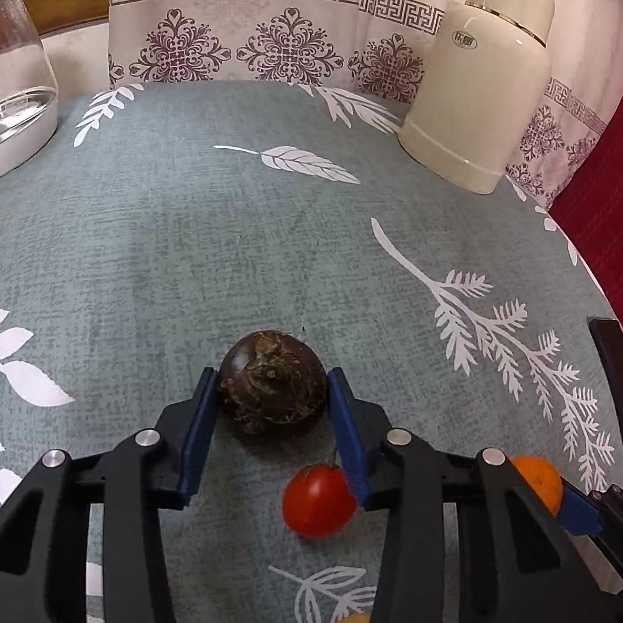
the dark brown round fruit @ x=273, y=373, width
(Unit: cm)
Roughly 3.9 cm.
Which of the cream thermos @ x=479, y=78 or the dark brown round fruit @ x=273, y=373 is the shorter distance from the camera?
The dark brown round fruit is in front.
The red tomato @ x=319, y=501 to the cream thermos @ x=479, y=78, how far, in cm?
About 32.3 cm, straight-line.
